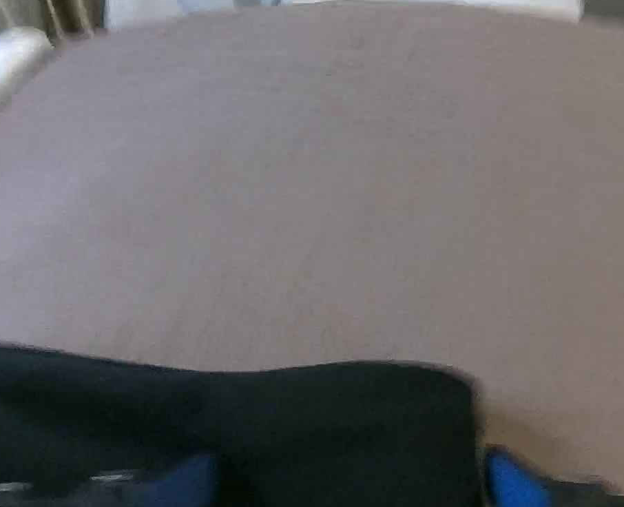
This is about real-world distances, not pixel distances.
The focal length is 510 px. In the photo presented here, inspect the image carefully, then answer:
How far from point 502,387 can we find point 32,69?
73.7 centimetres

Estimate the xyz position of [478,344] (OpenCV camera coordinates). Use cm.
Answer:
(6.5, 3.5, 19.4)

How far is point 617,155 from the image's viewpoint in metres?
0.279

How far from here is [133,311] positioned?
0.244m

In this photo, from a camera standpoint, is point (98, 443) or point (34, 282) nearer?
point (98, 443)

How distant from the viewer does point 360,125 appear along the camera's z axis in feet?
1.105

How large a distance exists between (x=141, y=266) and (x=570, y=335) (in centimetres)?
21.4

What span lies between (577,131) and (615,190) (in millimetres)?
65

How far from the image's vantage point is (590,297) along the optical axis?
202 millimetres

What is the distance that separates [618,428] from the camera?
6.15 inches

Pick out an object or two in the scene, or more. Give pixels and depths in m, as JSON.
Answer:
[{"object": "bed cover", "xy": [411, 195], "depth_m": 0.271}]

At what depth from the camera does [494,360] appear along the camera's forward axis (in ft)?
0.614

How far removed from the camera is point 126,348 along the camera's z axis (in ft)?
0.740

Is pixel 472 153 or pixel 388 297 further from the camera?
pixel 472 153

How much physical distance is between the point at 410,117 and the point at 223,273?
0.169 metres

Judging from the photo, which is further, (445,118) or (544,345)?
(445,118)

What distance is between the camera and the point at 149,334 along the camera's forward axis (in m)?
0.229

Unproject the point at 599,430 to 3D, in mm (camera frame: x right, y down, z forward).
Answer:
(103, 60, 157)
